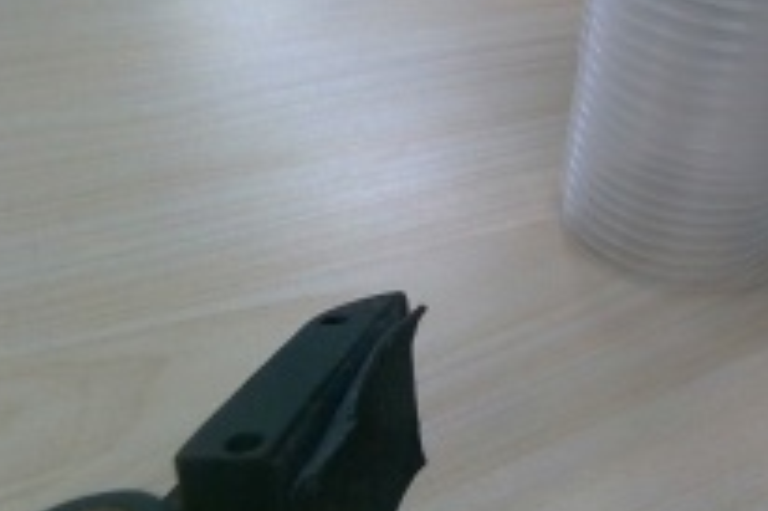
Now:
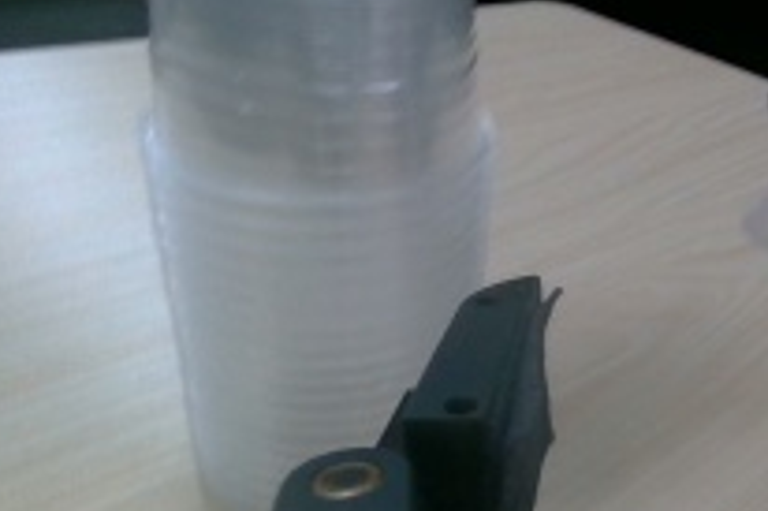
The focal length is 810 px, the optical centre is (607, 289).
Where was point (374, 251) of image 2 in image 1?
[766, 17]
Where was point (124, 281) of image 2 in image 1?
[459, 63]
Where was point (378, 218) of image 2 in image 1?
out of view
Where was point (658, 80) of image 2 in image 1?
out of view
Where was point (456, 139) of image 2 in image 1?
out of view
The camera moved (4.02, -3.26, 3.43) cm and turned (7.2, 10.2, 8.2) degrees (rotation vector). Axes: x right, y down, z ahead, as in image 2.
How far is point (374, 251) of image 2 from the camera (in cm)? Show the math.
In image 1: (766, 17)
Lens distortion: small
Corrected for the turn = (766, 17) rotated by (-7.2, -10.2, -8.2) degrees = (586, 121)
Parallax in x = 586 − 374 = 212 px
Pixels from centre = 586 − 607 = -21 px
Depth = (focal length × move right − pixels from centre × move ahead) / parallax = (810 × 4.02 − (-21) × 3.43) / 212 = (3256.2 − (-72.03)) / 212 = 3328.23 / 212 = 15.7 cm
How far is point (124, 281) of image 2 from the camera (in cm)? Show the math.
In image 1: (459, 63)
Lens distortion: small
Corrected for the turn = (459, 63) rotated by (-7.2, -10.2, -8.2) degrees = (285, 195)
Parallax in x = 285 − 124 = 161 px
Pixels from centre = 285 − 607 = -322 px
Depth = (focal length × move right − pixels from centre × move ahead) / parallax = (810 × 4.02 − (-322) × 3.43) / 161 = (3256.2 − (-1104.46)) / 161 = 4360.66 / 161 = 27.1 cm
